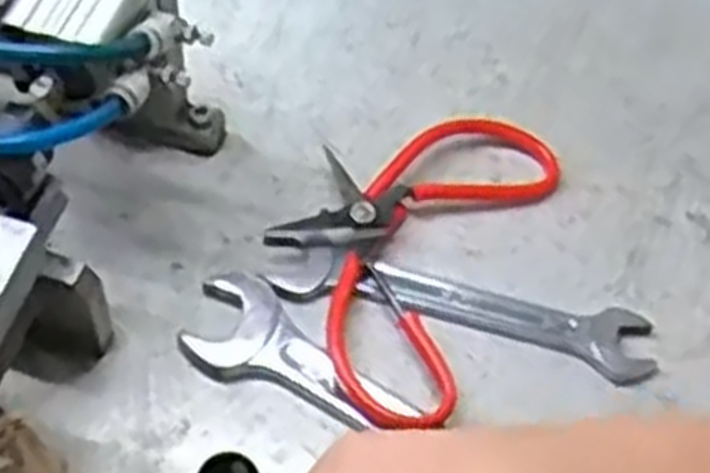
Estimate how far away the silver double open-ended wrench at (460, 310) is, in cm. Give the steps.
Edge pixels: (269, 270), (658, 370)
Actual size parallel to the image plane ≈ 16.0 cm
Size in pixels = sqrt((658 - 269)^2 + (370 - 270)^2) = 402 px
Focal length ≈ 1160 px
Depth = focal length * actual size / size in pixels = 1160 * 16.0 / 402 = 46.2 cm
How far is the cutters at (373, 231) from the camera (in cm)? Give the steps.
Edge pixels: (324, 333), (560, 183)
Actual size parallel to the image plane ≈ 11.5 cm
Size in pixels = sqrt((560 - 324)^2 + (333 - 183)^2) = 280 px
Depth = focal length * actual size / size in pixels = 1160 * 11.5 / 280 = 47.6 cm
